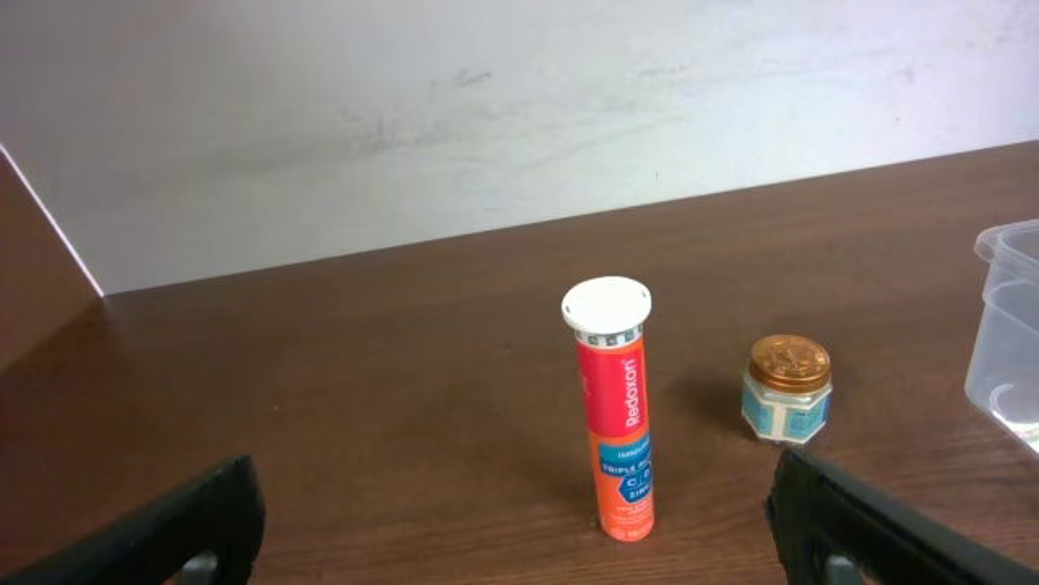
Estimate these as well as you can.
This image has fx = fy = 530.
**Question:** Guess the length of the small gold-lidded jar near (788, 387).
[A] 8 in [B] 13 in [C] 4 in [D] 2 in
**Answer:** D

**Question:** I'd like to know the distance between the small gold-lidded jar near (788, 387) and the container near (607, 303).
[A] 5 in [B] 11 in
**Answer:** A

